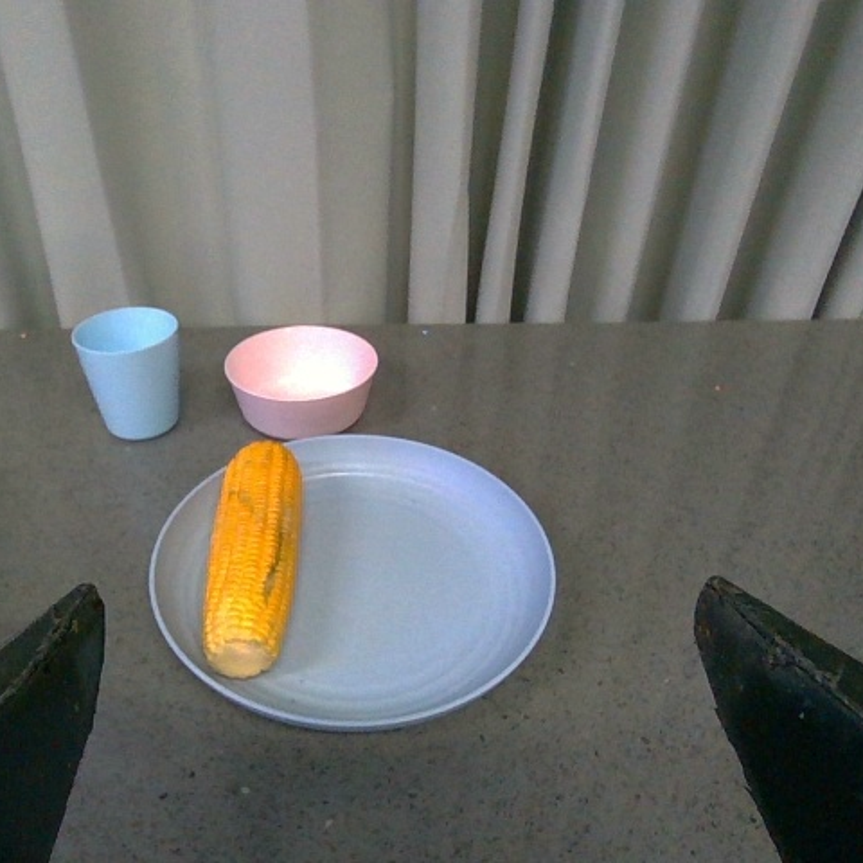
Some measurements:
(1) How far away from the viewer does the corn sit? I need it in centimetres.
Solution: around 36.7cm
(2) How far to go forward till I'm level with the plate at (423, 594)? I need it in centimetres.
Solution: around 23.1cm
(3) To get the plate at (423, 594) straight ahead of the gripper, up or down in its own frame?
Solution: down
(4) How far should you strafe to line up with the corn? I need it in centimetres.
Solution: 5.3cm to the left
